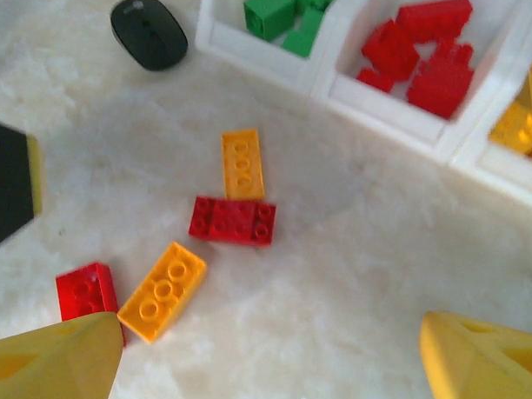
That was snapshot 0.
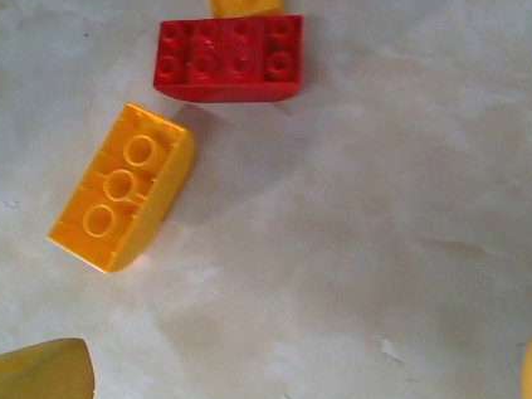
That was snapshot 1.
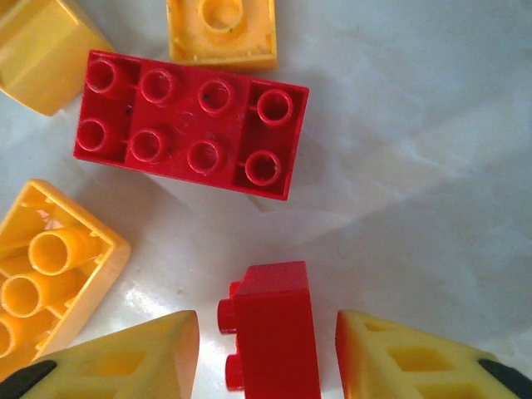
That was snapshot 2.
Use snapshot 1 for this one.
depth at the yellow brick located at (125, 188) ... 206 mm
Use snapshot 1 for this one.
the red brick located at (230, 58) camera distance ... 203 mm
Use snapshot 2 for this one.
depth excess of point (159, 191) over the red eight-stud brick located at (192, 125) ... 23 mm
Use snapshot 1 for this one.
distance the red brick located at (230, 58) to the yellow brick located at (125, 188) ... 68 mm
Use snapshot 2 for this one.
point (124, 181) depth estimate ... 113 mm
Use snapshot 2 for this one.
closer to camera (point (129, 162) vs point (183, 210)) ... point (129, 162)
